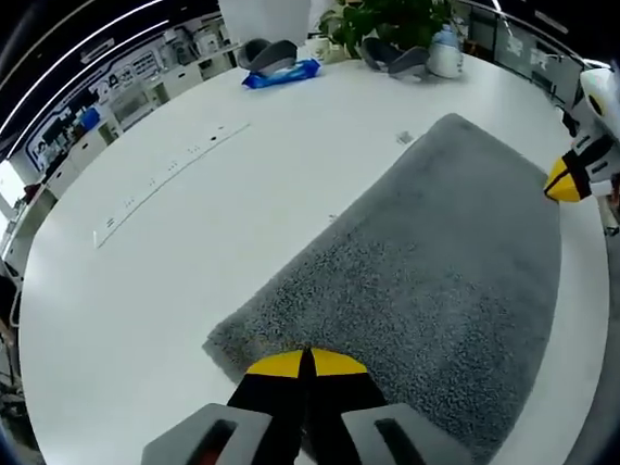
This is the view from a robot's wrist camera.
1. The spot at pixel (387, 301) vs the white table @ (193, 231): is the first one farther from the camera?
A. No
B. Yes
A
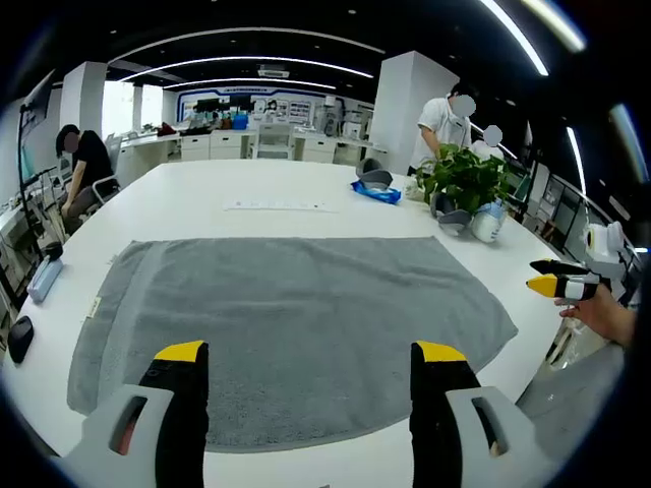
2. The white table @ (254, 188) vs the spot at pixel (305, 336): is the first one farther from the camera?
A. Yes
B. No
A
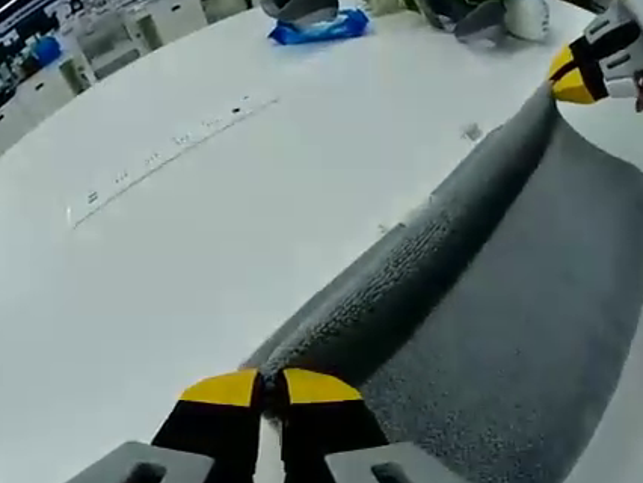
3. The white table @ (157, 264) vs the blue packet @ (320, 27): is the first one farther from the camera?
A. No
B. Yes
A
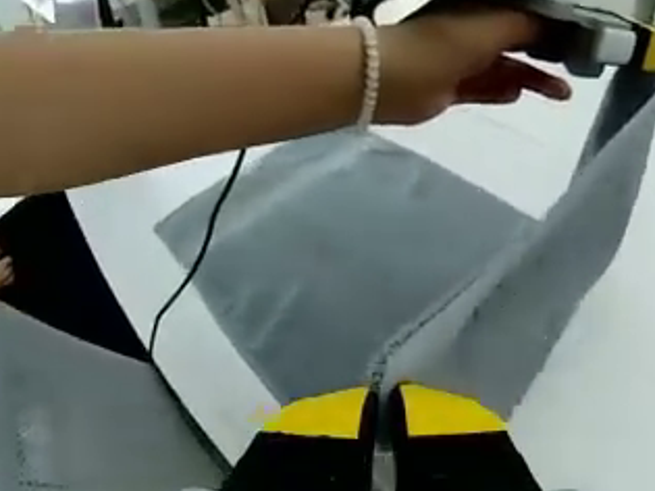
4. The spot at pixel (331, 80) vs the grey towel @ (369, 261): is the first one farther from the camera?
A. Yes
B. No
B
